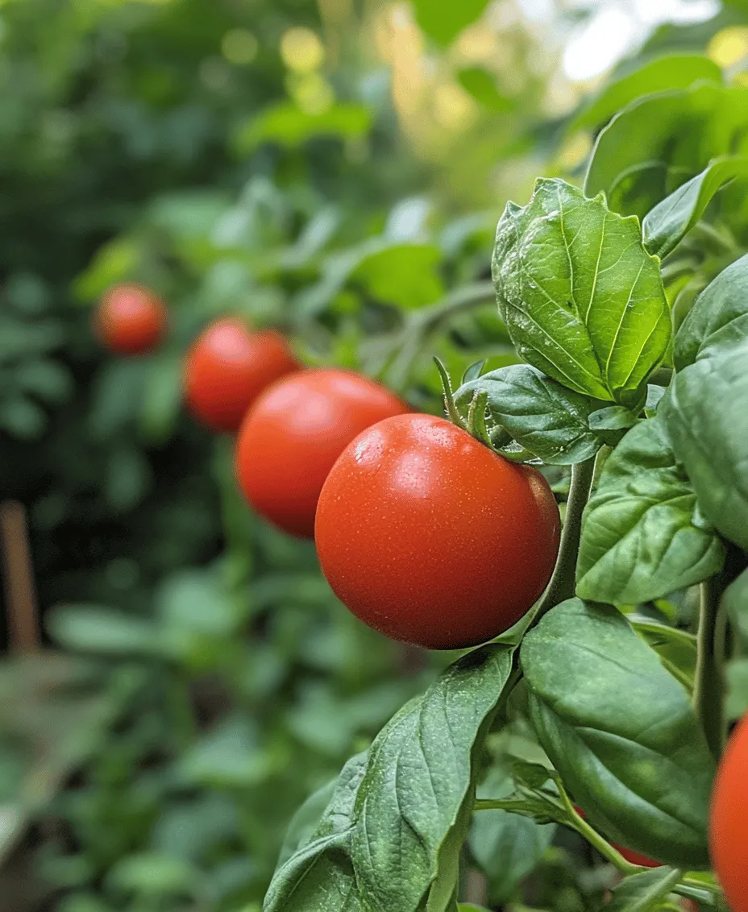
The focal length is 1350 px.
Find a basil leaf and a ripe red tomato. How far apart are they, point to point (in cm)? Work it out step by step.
Basil leaf: pixel (621, 731), depth ≈ 26.8 cm
Ripe red tomato: pixel (435, 533), depth ≈ 31.8 cm
Difference in the image plane ≈ 5.0 cm
Depth difference = 31.8 - 26.8 = 5.0 cm
Total distance = √(difference in the image plane² + depth difference²) = √(5.0² + 5.0²) = 7.1 cm
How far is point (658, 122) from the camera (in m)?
0.404
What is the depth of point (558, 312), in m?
0.300
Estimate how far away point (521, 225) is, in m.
0.299
